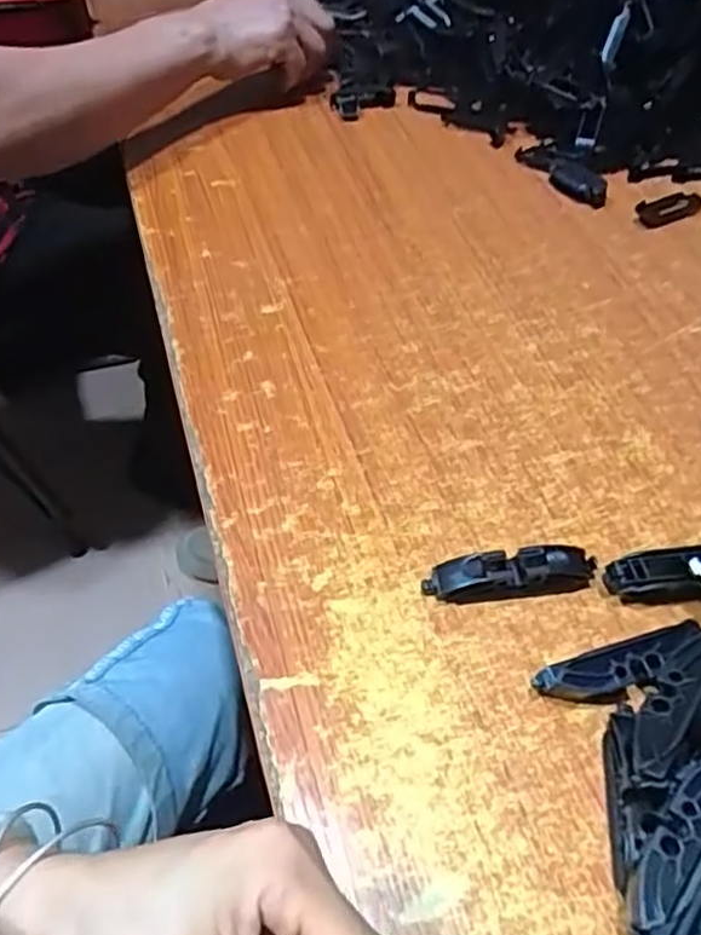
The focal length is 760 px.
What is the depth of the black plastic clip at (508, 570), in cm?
36.9
